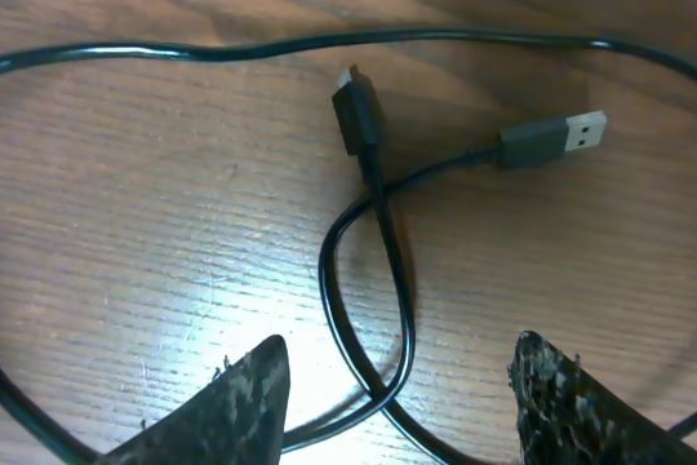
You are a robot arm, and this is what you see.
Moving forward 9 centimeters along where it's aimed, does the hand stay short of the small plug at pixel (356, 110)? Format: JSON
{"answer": false}

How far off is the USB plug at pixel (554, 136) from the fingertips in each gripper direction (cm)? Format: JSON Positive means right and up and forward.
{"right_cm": 5.4, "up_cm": 4.1, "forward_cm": 7.0}

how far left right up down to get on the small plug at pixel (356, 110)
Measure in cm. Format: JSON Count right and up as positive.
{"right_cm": -1.2, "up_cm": 5.0}

